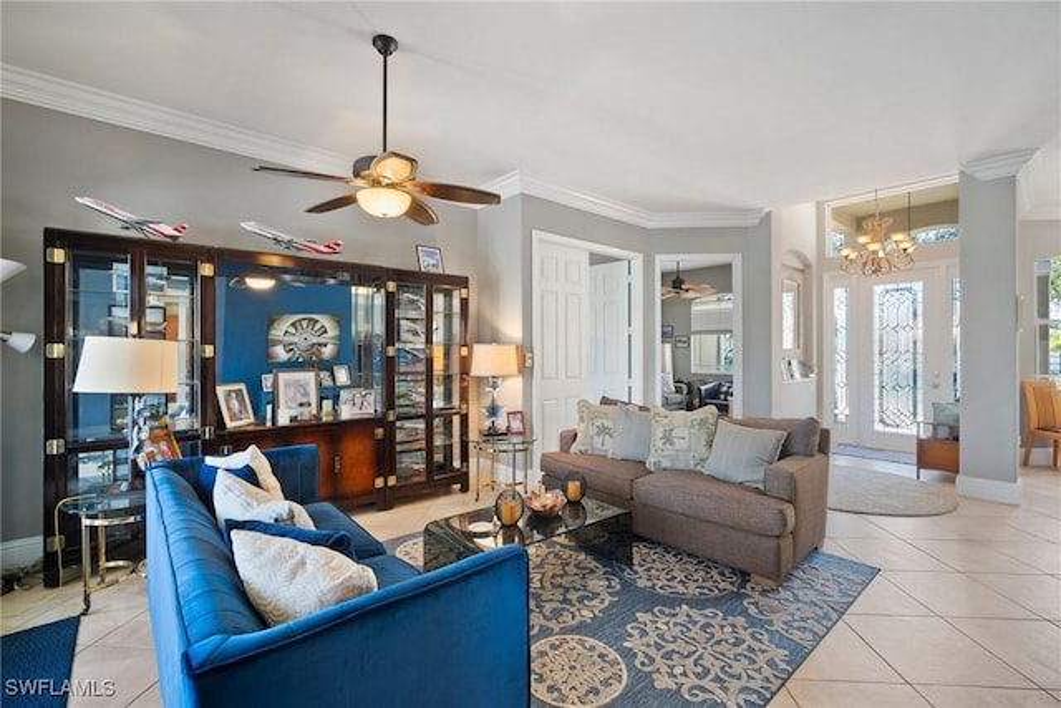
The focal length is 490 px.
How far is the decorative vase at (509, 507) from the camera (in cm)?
254.9
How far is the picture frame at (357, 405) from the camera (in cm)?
388.3
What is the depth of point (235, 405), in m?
3.381
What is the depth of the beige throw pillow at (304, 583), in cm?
121.2
